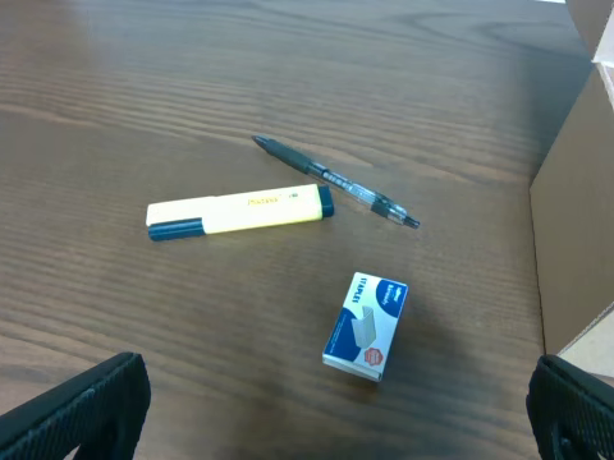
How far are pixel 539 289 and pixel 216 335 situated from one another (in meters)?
0.189

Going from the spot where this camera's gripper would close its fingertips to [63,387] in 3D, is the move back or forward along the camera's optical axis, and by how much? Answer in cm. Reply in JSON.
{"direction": "back", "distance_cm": 1.8}

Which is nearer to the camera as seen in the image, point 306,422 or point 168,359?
point 306,422

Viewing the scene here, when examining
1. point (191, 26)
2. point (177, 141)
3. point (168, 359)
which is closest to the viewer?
point (168, 359)

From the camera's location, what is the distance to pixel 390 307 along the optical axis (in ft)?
0.711

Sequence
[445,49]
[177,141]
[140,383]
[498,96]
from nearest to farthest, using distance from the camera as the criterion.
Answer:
[140,383] → [177,141] → [498,96] → [445,49]

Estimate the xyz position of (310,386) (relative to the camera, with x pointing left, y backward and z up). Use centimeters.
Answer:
(-0.2, -20.9, -7.9)

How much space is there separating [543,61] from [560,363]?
41.4 centimetres

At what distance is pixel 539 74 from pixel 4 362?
18.33 inches

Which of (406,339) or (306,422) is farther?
(406,339)

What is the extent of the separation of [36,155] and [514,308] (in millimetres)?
352

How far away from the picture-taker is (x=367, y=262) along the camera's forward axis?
0.254 m

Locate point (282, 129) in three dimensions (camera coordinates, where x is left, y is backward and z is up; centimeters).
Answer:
(2.0, -33.8, 8.1)

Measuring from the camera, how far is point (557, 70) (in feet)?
1.270

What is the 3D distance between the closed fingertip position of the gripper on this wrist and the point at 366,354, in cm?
11.2

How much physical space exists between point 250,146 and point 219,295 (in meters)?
0.131

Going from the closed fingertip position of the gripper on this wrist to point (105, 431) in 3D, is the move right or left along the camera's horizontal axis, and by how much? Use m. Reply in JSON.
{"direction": "left", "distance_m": 0.045}

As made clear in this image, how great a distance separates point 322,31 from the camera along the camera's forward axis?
442 mm

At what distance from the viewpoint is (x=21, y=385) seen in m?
0.216

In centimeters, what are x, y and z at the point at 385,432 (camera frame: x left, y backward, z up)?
(-3.8, -19.4, -9.6)

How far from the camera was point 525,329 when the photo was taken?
223mm

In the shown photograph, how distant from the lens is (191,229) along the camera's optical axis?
0.263 m

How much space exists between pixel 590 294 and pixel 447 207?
12.1cm

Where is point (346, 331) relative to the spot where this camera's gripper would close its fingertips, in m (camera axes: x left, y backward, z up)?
(-0.014, -0.115, -0.018)

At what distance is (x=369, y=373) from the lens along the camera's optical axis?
19.8 cm

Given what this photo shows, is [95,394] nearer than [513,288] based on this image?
Yes

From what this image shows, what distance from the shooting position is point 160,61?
0.406 metres
